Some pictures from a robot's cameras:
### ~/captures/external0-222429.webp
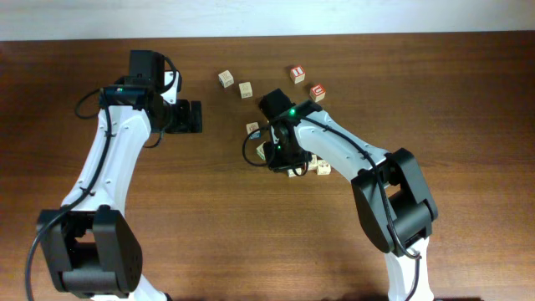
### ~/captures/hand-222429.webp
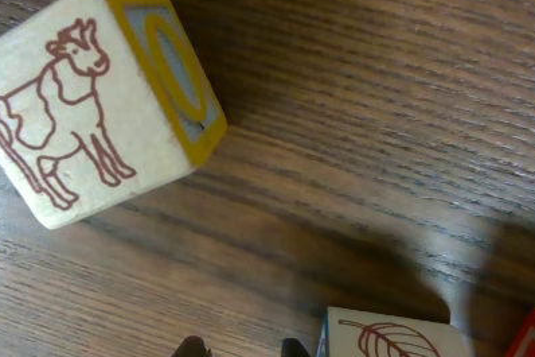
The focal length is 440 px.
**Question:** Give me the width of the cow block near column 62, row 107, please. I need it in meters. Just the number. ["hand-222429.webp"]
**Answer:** 0.040

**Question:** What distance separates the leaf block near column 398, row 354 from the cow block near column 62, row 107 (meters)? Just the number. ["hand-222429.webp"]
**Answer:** 0.082

